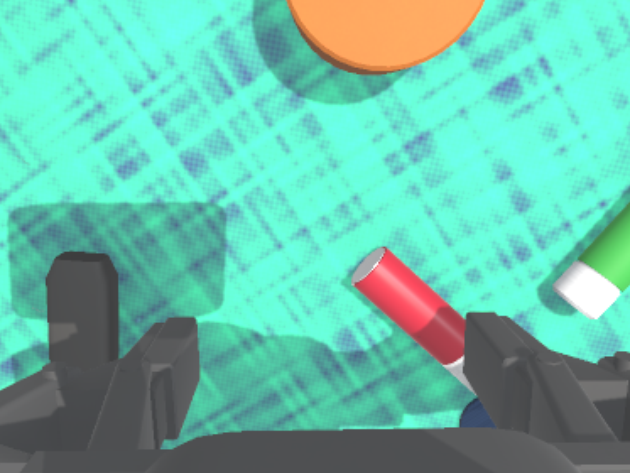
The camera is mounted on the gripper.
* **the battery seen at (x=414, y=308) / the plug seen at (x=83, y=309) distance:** 93mm
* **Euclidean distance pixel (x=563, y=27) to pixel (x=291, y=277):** 100mm
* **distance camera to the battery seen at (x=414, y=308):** 151mm
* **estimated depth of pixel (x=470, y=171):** 155mm
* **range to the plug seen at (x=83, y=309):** 155mm
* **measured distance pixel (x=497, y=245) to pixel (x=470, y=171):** 23mm
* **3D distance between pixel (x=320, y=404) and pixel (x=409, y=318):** 45mm
